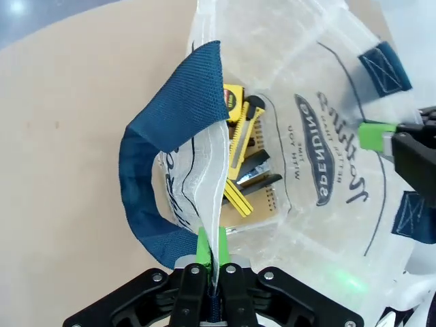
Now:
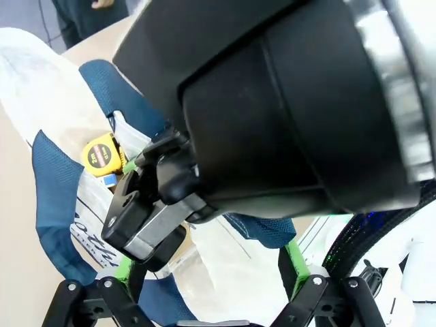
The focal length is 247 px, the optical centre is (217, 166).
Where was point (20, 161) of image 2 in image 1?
[124, 60]
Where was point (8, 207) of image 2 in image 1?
[90, 100]
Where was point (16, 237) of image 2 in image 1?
[85, 132]
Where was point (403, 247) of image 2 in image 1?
[418, 296]
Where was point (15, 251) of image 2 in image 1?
[76, 146]
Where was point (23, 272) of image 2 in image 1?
[75, 170]
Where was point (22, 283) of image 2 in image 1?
[67, 181]
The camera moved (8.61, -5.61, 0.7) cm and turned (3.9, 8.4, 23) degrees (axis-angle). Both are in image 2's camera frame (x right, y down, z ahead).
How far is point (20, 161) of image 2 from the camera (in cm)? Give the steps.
In image 1: (124, 60)
Lens distortion: too large to triangulate
Depth ≈ 32.6 cm
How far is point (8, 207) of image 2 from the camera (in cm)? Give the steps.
In image 1: (90, 100)
Lens distortion: too large to triangulate
Depth ≈ 30.6 cm
